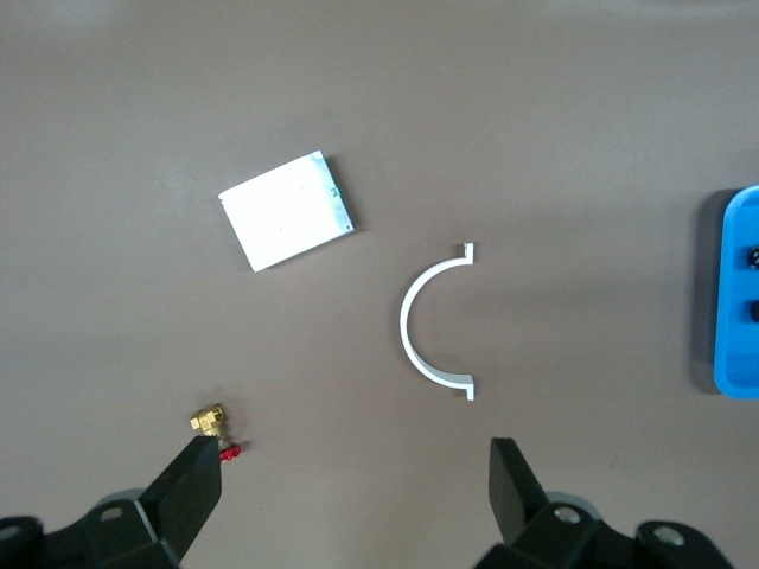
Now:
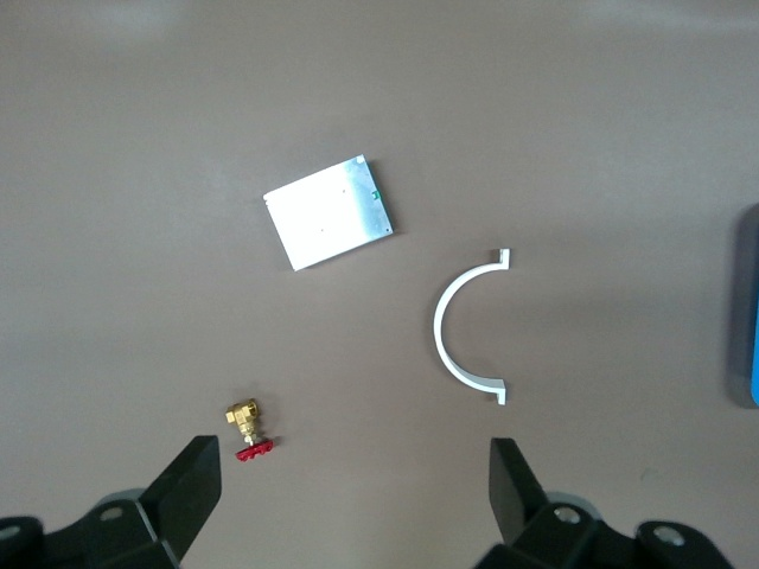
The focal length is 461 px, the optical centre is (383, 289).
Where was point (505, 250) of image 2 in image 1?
[469, 244]
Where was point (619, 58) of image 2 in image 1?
[577, 47]
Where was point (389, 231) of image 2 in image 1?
[350, 228]
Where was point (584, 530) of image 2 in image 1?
on the gripper
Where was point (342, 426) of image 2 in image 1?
[310, 427]
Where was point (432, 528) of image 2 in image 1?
[406, 526]
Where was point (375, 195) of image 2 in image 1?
[334, 191]
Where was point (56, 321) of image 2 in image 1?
[6, 332]
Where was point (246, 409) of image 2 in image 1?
[211, 415]
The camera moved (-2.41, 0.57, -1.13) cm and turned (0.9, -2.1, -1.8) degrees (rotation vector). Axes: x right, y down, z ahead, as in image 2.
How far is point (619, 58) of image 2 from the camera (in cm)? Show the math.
In image 1: (577, 47)
Lens distortion: small
With the camera's turn undone = (577, 47) rotated by (-0.9, 2.1, 1.8) degrees = (603, 59)
Shift in x = 603 - 619 = -16 px
Pixels from centre = 603 - 383 = 220 px
Depth = (focal length · move right - pixels from centre · move ahead) / shift = (461 · (-2.41) - 220 · (-1.13)) / (-16) = (-1111.01 - (-248.6)) / (-16) = -862.41 / (-16) = 53.9 cm
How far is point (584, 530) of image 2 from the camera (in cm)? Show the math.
In image 1: it moves with the camera, so can't triangulate
Estimated depth ≈ 9.9 cm
